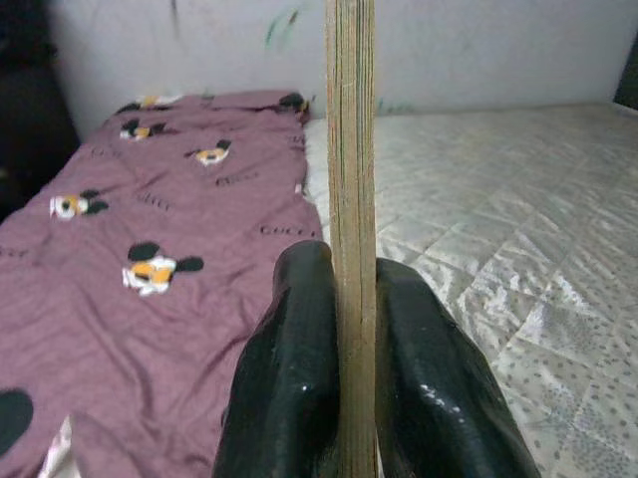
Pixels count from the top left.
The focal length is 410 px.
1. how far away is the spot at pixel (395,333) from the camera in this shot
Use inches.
approx. 2.7 in
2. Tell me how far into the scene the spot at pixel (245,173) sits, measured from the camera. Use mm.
approx. 906 mm
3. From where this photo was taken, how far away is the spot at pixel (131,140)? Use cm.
approx. 107.2 cm
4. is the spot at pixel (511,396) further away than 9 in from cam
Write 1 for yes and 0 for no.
1
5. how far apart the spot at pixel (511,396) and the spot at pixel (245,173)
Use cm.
approx. 67.5 cm
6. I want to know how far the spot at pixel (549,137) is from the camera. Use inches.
approx. 44.4 in
